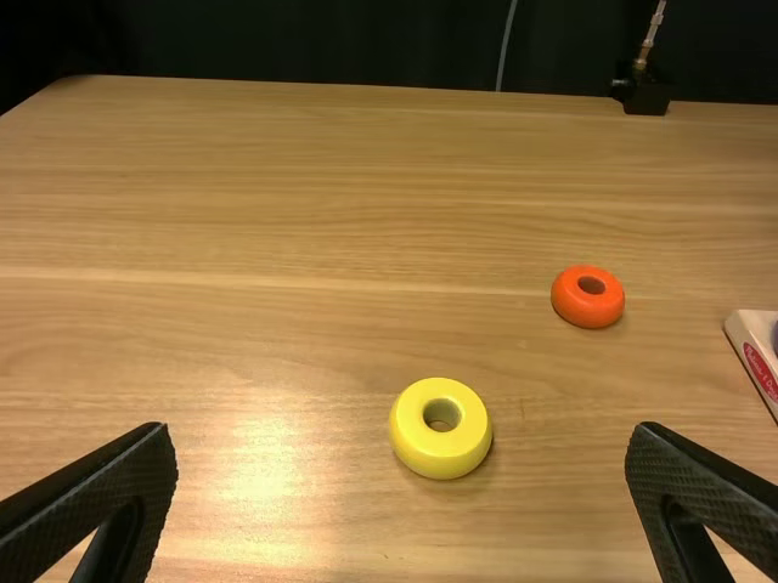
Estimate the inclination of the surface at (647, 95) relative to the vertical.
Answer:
4 degrees
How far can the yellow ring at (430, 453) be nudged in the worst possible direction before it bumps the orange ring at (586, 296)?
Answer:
93 millimeters
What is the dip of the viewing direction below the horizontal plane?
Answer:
43 degrees
